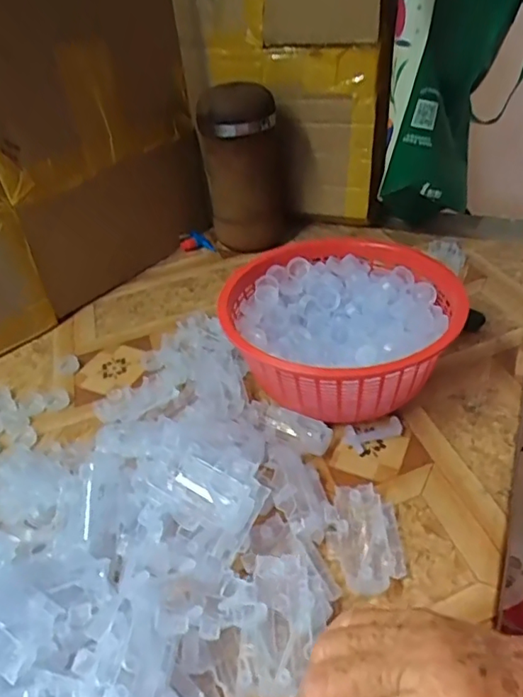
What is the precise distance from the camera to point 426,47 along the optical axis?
0.601 m

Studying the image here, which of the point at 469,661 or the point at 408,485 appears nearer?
the point at 469,661

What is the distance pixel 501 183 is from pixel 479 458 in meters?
1.061

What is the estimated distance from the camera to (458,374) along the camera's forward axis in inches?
18.64

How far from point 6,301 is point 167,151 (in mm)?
260

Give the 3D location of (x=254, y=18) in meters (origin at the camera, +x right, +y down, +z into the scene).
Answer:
(-0.009, -0.380, 0.638)

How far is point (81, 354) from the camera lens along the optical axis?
54.6 cm

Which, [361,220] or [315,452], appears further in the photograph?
[361,220]

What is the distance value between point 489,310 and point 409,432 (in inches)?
8.00

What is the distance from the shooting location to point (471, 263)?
2.082ft

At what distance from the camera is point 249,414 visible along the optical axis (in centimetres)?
43.5

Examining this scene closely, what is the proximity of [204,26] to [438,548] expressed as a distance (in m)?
0.614

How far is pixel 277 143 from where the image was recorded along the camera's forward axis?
68.3 centimetres

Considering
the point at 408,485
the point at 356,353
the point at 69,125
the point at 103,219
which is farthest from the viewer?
the point at 103,219

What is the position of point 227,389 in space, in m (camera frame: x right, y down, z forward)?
(-0.028, 0.034, 0.456)

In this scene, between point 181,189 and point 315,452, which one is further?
point 181,189

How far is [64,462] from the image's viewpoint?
0.419m

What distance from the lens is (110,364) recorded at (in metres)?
0.525

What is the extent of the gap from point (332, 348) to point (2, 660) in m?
0.301

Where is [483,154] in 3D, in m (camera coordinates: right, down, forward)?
(0.472, -0.411, 1.178)

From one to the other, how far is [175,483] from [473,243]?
50.8 centimetres

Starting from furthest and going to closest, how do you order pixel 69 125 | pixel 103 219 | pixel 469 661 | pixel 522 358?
pixel 103 219
pixel 69 125
pixel 522 358
pixel 469 661

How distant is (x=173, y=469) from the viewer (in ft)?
1.150
